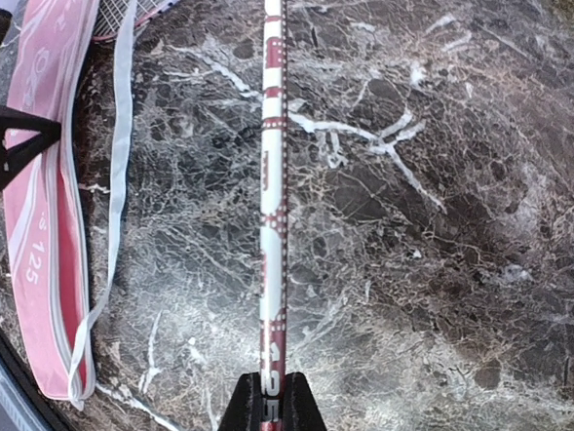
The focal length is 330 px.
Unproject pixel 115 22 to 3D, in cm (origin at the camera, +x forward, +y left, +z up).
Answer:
(25.7, 16.4, 18.7)

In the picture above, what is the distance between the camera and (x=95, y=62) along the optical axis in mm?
265

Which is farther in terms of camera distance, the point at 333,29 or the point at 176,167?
the point at 176,167

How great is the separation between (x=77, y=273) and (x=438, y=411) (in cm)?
27.9

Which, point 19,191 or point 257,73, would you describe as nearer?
point 257,73

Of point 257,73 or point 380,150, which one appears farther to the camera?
point 257,73

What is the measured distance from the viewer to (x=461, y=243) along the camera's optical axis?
154 millimetres

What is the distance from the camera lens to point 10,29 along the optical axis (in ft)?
1.28

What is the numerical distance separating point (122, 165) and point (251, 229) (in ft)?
0.41

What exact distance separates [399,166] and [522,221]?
0.07 m

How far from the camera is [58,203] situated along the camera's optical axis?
0.811 ft

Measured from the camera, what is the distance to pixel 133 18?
24.8 cm

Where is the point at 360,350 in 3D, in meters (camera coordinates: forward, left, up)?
(0.166, -0.040, -0.072)

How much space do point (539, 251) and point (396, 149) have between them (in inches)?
3.76

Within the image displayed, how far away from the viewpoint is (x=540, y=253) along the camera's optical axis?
0.14m

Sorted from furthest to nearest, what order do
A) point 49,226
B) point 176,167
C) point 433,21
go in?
point 49,226 → point 176,167 → point 433,21

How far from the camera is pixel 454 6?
16.3 cm

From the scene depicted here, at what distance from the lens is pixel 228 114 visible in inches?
8.11

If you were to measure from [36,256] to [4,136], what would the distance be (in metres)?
0.12

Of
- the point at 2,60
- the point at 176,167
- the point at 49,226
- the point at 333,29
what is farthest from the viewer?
the point at 2,60

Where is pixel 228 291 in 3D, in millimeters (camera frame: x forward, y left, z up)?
(195, 35, -45)

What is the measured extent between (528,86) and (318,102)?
12.6cm

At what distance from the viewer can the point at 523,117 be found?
0.481 feet
